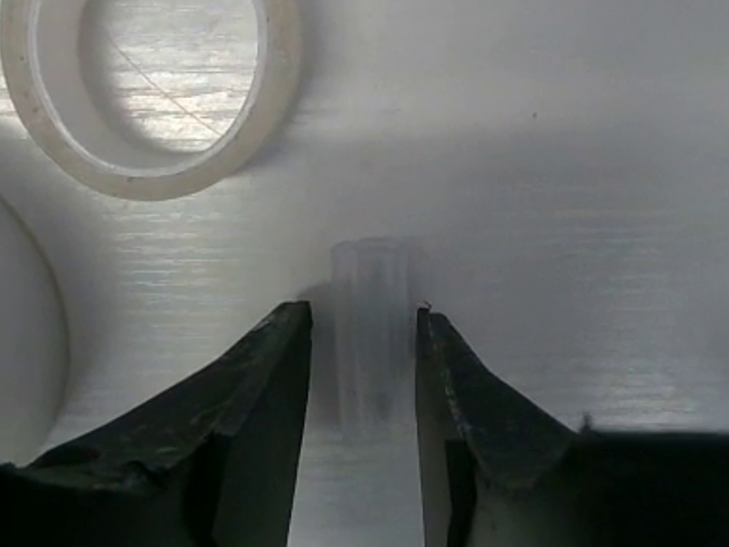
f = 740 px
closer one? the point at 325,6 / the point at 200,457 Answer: point at 200,457
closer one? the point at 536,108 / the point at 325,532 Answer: point at 536,108
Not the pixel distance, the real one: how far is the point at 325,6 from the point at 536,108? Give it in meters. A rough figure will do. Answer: 0.04
